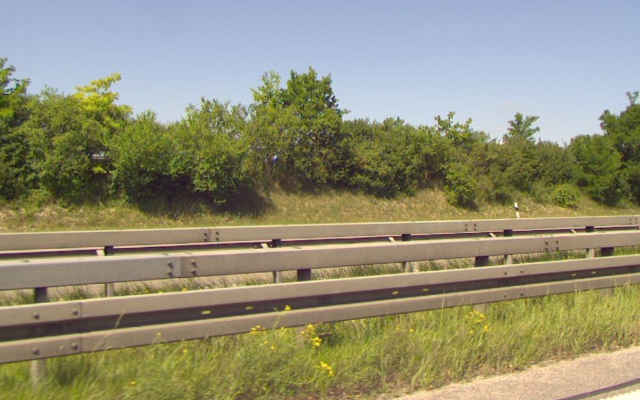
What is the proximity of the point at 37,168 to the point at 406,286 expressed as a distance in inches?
1077

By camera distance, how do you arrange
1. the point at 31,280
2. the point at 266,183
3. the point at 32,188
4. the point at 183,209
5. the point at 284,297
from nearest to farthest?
the point at 31,280, the point at 284,297, the point at 32,188, the point at 183,209, the point at 266,183

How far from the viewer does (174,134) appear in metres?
32.8

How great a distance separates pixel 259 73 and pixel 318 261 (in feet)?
115

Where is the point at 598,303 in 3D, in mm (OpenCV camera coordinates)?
(2587, 921, 6205)

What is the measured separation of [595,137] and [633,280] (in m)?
48.7

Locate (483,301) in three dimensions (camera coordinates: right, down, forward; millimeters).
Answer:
(1447, 865, 5862)

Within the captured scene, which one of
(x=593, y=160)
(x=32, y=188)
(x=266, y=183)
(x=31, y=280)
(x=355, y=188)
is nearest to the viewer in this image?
(x=31, y=280)

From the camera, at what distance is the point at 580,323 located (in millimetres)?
5895

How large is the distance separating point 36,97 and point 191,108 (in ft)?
24.1

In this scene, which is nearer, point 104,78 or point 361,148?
point 104,78

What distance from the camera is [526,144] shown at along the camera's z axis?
49.6 m

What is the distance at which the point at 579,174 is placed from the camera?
54.0 metres

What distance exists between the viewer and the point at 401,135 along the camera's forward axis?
43.8 m

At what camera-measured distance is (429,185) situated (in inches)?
1731

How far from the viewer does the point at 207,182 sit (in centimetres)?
3467

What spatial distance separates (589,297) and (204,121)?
29.5 m

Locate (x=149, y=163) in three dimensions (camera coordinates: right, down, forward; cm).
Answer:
(-823, -169, 3054)

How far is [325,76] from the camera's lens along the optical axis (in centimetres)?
3950

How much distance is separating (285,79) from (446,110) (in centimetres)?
1287

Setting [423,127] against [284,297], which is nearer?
[284,297]

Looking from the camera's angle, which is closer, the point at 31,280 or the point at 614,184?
the point at 31,280

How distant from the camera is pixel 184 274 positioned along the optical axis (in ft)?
14.8
